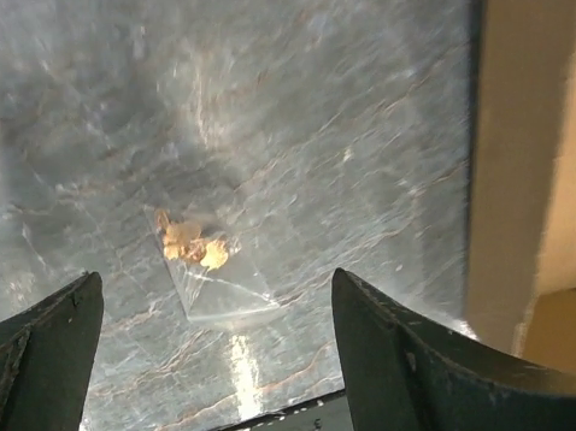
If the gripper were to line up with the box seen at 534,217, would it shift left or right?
right

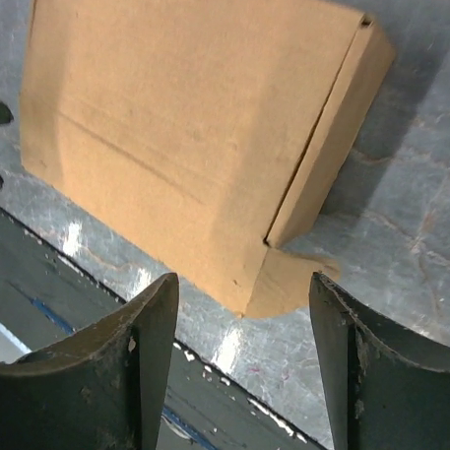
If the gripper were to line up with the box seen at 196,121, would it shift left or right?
left

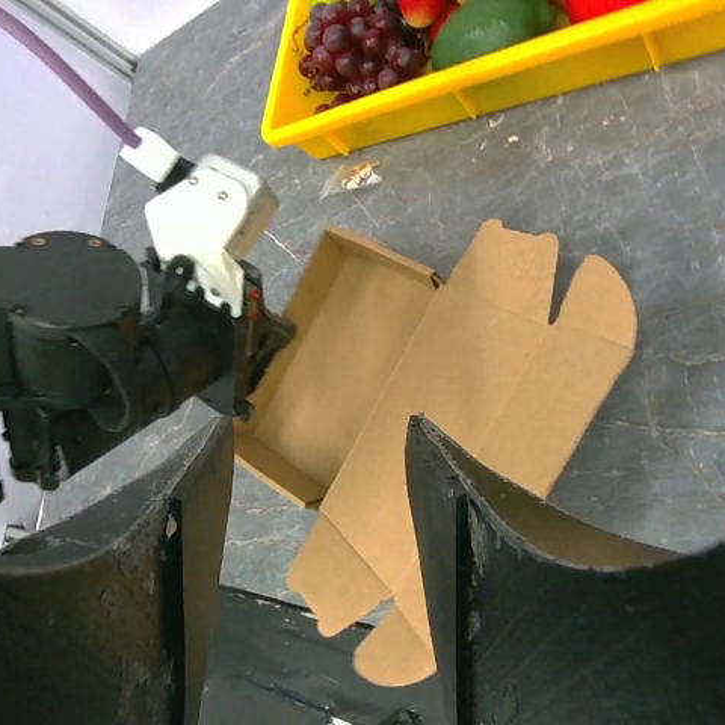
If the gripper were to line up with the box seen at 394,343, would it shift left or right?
right

